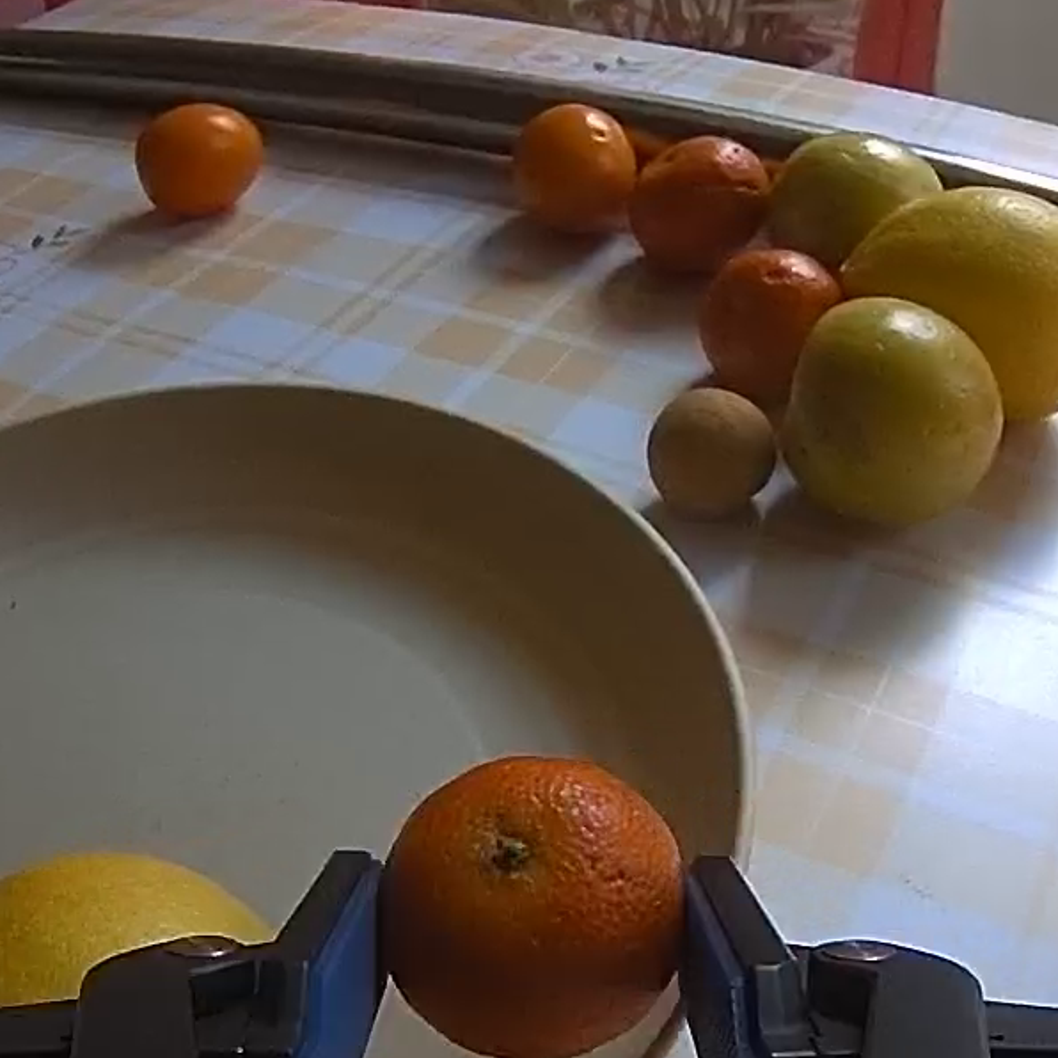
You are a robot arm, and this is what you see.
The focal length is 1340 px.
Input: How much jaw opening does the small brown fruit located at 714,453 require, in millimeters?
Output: Best guess: 27 mm.
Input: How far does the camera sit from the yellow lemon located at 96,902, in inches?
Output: Close to 5.4 in.
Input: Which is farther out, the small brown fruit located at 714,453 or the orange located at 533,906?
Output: Farther: the small brown fruit
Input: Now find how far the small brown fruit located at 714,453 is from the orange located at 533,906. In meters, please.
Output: I get 0.161 m.
